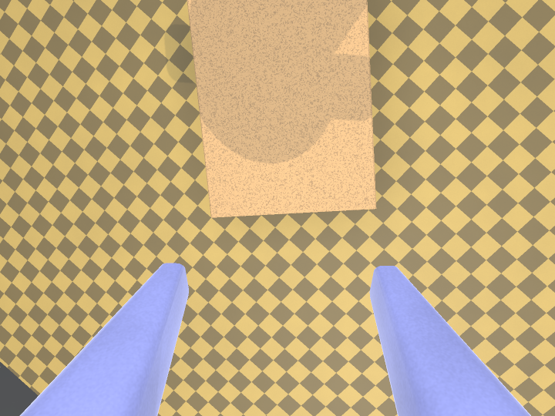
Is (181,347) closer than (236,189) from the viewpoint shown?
No

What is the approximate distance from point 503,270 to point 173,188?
9.91 inches

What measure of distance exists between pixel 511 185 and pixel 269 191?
16.6 centimetres

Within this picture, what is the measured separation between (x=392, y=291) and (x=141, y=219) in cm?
24.8

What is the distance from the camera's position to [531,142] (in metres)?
0.257

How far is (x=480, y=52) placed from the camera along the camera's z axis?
25.3 centimetres

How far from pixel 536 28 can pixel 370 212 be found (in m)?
0.157

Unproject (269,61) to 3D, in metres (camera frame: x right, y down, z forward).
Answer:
(-0.005, -0.092, 0.241)

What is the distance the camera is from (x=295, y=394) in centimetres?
31.6

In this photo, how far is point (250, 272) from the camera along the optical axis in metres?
0.305

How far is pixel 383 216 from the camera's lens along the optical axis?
11.06 inches

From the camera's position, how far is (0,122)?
317 mm

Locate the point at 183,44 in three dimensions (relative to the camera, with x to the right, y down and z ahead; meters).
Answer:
(-0.069, -0.120, 0.283)

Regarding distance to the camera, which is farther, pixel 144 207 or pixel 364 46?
pixel 144 207

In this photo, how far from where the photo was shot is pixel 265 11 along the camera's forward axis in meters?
0.236

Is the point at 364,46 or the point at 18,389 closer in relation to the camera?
the point at 364,46

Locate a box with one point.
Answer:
[284, 105]

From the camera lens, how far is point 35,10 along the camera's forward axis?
0.973ft
